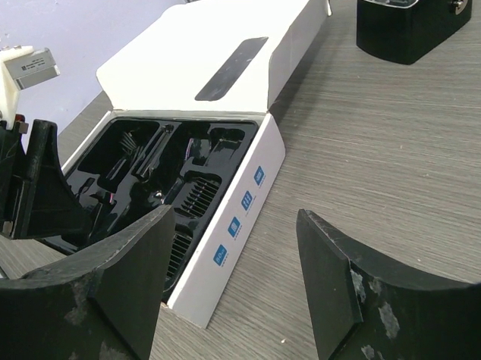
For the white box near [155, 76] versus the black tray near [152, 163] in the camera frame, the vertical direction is up.
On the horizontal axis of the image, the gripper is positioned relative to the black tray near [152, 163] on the right.
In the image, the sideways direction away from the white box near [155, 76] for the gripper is right.
